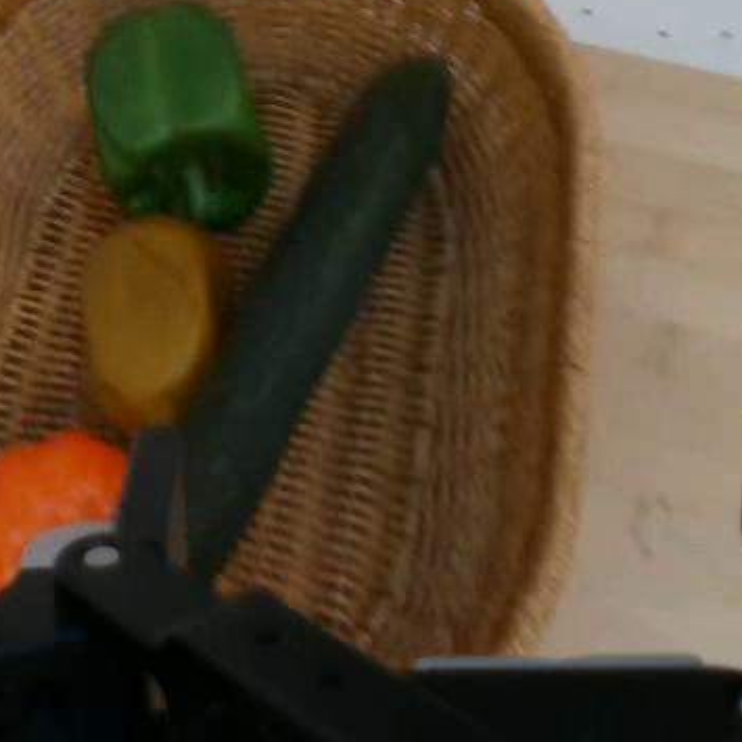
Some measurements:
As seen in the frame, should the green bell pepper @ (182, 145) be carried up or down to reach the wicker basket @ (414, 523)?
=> Down.
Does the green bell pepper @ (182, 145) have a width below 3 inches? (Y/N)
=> Y.
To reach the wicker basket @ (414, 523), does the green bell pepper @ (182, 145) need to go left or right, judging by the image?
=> Right.
